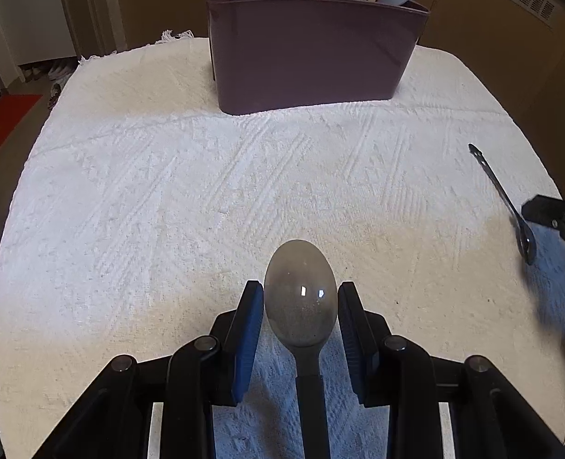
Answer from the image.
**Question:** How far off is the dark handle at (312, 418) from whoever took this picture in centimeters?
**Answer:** 8.8

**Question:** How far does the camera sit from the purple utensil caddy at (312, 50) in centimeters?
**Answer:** 18.6

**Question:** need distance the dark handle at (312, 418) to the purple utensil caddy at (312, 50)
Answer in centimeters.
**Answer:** 23.0

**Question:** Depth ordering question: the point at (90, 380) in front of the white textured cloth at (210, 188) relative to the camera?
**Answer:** Yes.

